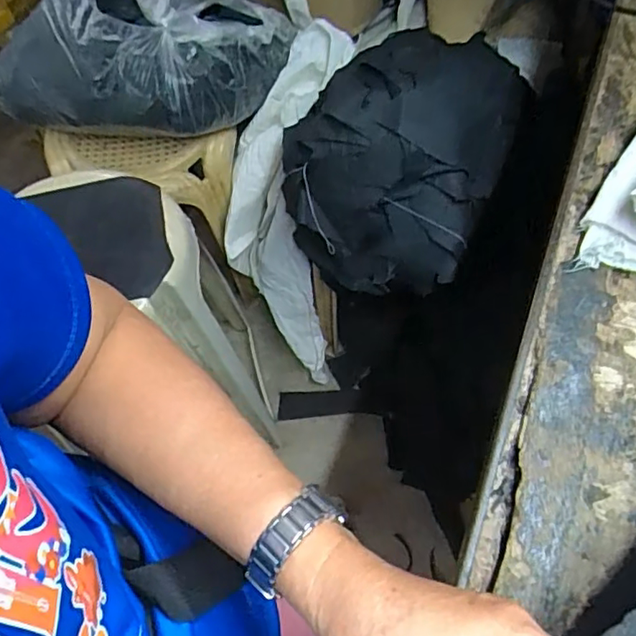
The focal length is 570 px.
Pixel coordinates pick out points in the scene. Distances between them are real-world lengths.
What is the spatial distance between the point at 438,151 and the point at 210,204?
0.471 meters

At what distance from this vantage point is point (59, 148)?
105.3cm

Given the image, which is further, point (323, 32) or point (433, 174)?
point (323, 32)

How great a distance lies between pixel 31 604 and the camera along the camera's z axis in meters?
0.169

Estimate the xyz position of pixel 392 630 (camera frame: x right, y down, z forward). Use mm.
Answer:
(30, 124, 226)

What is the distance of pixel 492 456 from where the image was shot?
378 mm

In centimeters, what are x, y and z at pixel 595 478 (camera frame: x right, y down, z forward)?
(17.4, 10.1, 35.7)

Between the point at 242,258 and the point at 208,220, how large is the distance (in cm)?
9.9

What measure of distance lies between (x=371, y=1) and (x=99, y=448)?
1.007 meters

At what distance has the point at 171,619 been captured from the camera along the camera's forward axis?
27.6 cm

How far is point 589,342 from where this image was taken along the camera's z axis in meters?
0.401

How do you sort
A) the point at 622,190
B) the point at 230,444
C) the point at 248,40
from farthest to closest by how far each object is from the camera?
the point at 248,40, the point at 622,190, the point at 230,444

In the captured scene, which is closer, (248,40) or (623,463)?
(623,463)

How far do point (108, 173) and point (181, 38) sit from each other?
10.04 inches

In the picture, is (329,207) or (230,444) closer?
(230,444)

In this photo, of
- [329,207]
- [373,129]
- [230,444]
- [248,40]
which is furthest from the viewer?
[248,40]

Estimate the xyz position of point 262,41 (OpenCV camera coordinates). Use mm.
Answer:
(-89, -441, 906)

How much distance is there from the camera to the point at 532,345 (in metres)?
0.404

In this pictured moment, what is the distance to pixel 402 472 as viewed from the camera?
1.102 m

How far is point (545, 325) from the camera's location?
0.408 meters

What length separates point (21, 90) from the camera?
99.3 cm

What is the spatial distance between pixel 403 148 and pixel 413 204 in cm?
7.2

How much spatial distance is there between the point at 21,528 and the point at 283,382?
104.1cm
